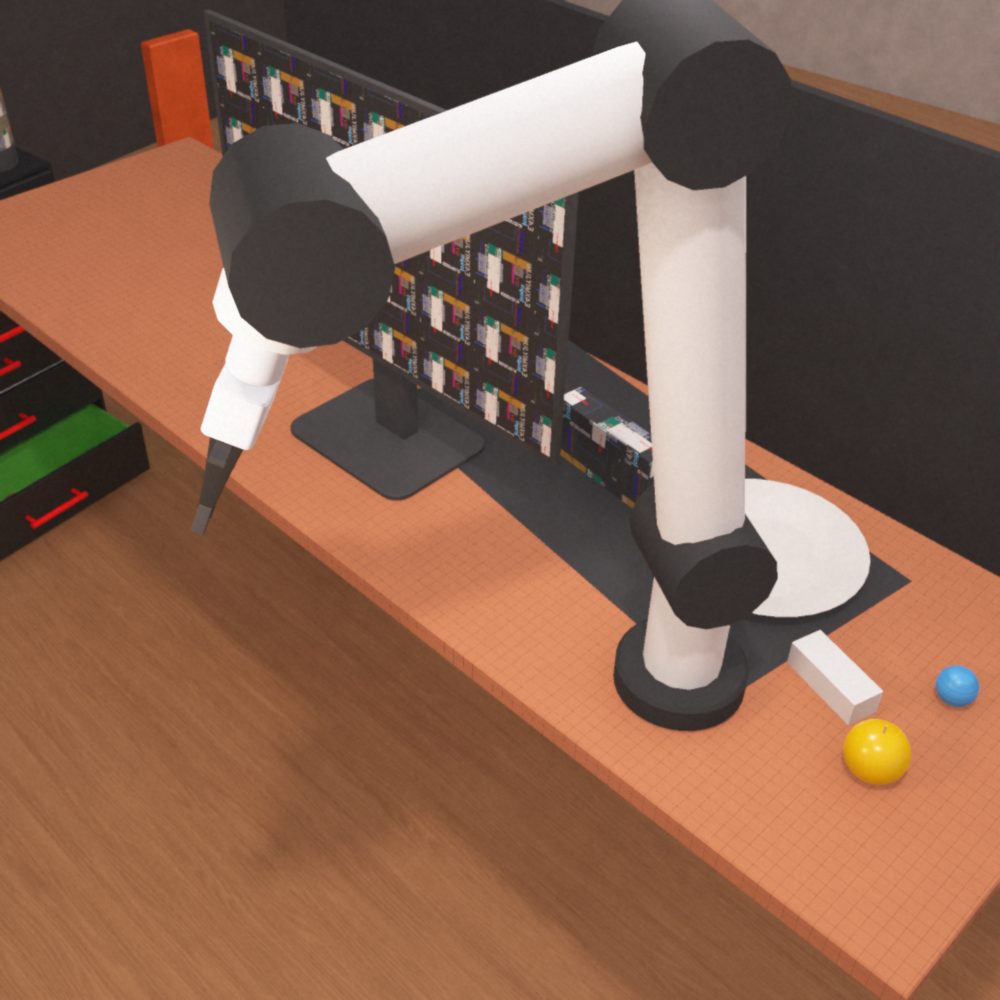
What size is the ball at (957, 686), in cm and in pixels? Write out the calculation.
Actual span: about 4.1 cm
Opposite edges: (936, 686), (978, 686)
Apparent span = 978 - 936 = 42 px
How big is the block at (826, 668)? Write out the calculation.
Actual span: about 10.4 cm
Opposite edges: (799, 640), (870, 713)
Apparent span = sqrt((870 - 799)^2 + (713 - 640)^2) = 102 px
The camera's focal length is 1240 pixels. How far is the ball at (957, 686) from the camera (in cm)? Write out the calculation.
Distance from the camera = focal length * actual span / apparent span = 1240 * 4.1 / 42 = 121.0 cm
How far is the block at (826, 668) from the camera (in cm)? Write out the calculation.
Distance from the camera = focal length * actual span / apparent span = 1240 * 10.4 / 102 = 126.4 cm
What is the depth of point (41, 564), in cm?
249.7
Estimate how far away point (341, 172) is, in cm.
79.4
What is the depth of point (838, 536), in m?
1.476
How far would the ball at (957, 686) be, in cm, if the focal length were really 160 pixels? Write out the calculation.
Distance from the camera = focal length * actual span / apparent span = 160 * 4.1 / 42 = 15.6 cm
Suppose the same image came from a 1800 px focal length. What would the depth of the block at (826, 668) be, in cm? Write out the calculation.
Distance from the camera = focal length * actual span / apparent span = 1800 * 10.4 / 102 = 183.5 cm
